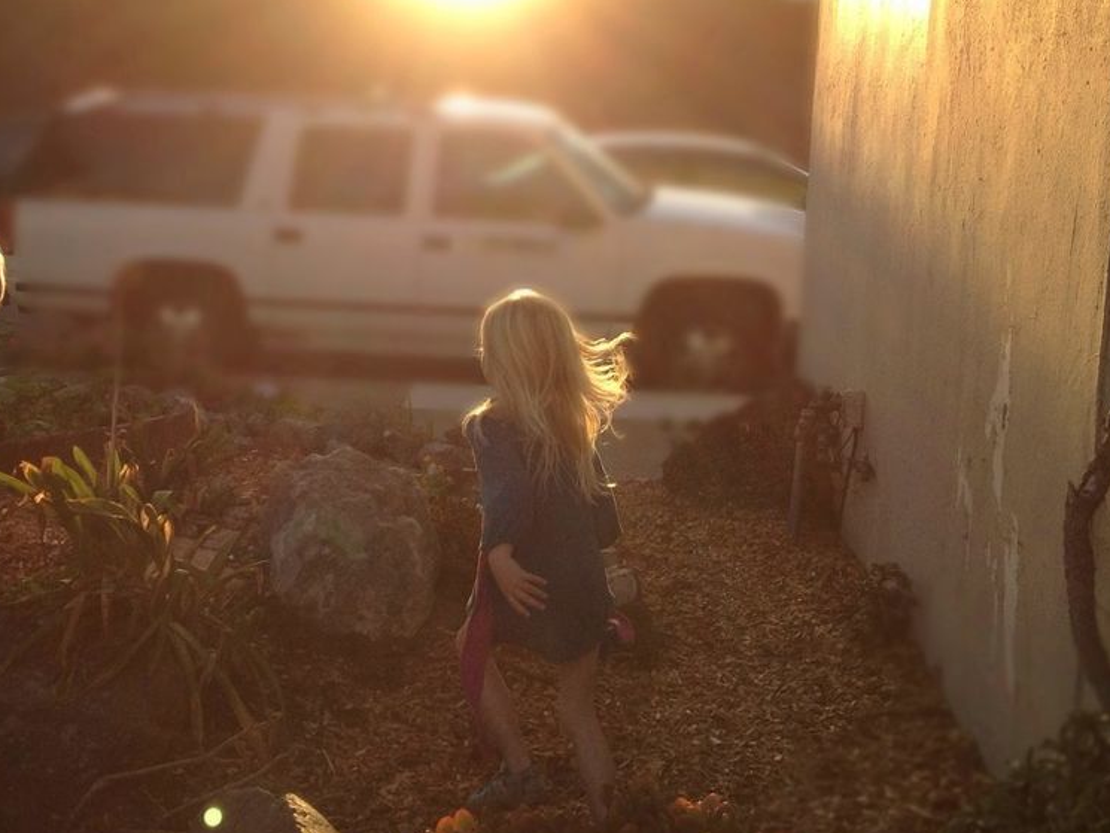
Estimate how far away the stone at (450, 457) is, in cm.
654.3
